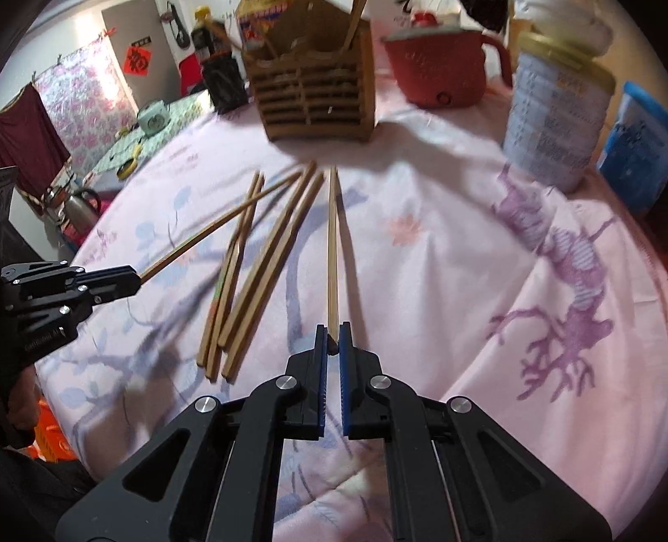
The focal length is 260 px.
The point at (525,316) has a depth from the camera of 14.4 cm.
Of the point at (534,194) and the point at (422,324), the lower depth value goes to the point at (422,324).
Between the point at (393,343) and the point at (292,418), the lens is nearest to the point at (292,418).
